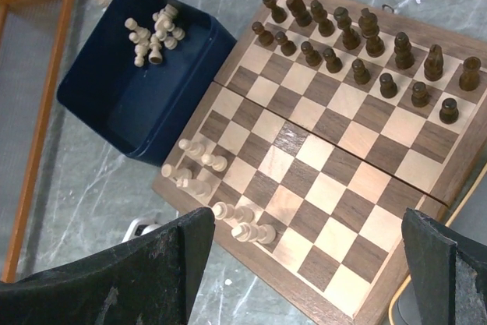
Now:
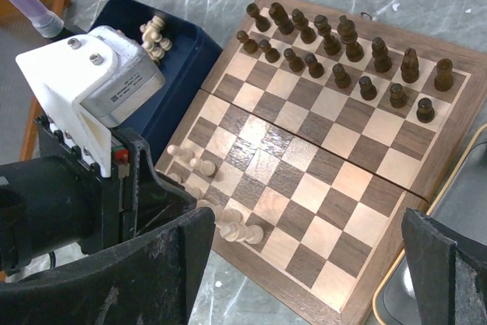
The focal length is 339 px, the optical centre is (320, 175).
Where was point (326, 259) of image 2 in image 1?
[340, 263]
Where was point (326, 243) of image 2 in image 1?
[340, 246]
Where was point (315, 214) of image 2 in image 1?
[329, 216]
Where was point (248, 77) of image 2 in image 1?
[262, 70]
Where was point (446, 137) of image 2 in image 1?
[470, 140]
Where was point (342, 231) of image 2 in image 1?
[357, 235]
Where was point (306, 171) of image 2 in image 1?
[321, 171]
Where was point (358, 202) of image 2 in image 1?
[375, 204]
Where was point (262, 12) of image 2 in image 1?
[278, 3]
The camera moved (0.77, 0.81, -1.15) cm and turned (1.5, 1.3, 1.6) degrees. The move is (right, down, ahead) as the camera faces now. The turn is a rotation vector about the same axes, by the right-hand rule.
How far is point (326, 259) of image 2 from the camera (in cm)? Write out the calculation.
Same point in image 1: (340, 263)
Lens distortion: small
Without the rotation = (340, 263) rotated by (-1.5, -1.3, -1.6) degrees = (335, 272)
Parallax in y = 272 − 259 = 13 px
Pixels from centre = 272 − 175 = 97 px
Depth = (focal length × move down − pixels from centre × move ahead) ÷ parallax = (339 × 0.81 − 97 × (-1.15)) ÷ 13 = (274.59 − (-111.55)) ÷ 13 = 386.14 ÷ 13 = 29.7 cm
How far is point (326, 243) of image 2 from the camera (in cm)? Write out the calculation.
Same point in image 1: (340, 246)
Lens distortion: small
Without the rotation = (340, 246) rotated by (-1.5, -1.3, -1.6) degrees = (334, 255)
Parallax in y = 255 − 243 = 12 px
Pixels from centre = 255 − 175 = 80 px
Depth = (focal length × move down − pixels from centre × move ahead) ÷ parallax = (339 × 0.81 − 80 × (-1.15)) ÷ 12 = (274.59 − (-92)) ÷ 12 = 366.59 ÷ 12 = 30.5 cm
